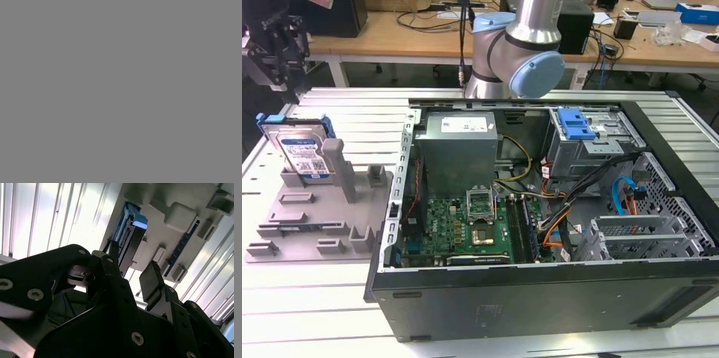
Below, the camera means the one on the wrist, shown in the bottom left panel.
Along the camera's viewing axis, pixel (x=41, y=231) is 0.349 m out.
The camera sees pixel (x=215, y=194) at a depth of 0.296 m.
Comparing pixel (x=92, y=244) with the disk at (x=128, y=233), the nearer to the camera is the disk at (x=128, y=233).
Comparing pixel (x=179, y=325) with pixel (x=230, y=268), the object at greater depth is pixel (x=230, y=268).
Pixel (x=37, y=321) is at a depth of 0.065 m.
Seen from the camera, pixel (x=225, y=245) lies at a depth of 0.359 m.
